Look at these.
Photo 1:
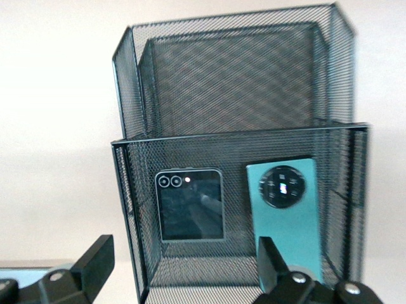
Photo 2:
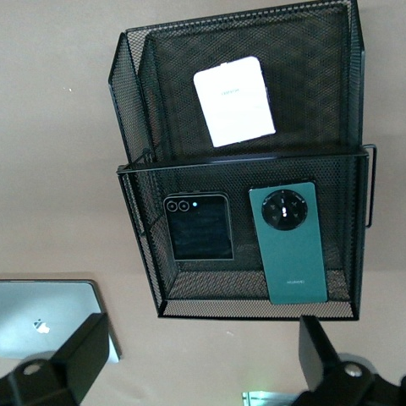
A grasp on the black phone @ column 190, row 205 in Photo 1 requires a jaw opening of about 2.8 inches.
